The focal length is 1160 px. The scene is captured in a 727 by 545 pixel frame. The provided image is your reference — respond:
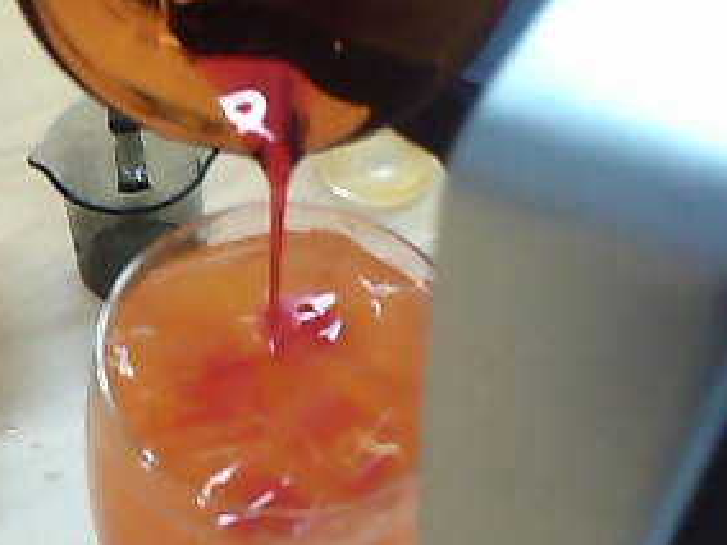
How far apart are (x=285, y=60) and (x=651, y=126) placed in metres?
0.097

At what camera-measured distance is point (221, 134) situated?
15.7 cm

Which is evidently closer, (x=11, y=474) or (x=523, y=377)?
(x=523, y=377)

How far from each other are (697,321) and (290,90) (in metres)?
0.103

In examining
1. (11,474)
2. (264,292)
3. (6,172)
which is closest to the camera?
(264,292)

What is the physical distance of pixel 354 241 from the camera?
20.5 cm

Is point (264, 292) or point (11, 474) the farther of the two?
point (11, 474)

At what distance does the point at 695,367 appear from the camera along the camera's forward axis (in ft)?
0.227

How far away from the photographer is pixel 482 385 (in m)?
0.082

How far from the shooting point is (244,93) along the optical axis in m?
0.160

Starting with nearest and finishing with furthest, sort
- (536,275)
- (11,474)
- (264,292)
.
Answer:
(536,275) → (264,292) → (11,474)

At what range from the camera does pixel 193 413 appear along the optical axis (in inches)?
7.38

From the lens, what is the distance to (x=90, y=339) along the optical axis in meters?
0.430

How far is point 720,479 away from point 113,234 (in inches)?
13.67

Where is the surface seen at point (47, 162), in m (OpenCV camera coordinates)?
(-0.110, -0.039, 0.403)

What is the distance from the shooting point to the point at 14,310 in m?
0.435

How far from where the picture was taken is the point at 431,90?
0.163 m

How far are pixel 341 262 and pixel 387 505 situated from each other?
45 millimetres

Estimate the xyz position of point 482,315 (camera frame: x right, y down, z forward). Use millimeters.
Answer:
(8, 3, 79)

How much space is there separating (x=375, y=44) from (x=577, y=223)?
9.7 cm

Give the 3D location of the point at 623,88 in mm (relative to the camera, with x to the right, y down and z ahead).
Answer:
(16, -11, 75)

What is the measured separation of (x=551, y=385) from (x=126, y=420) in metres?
0.120
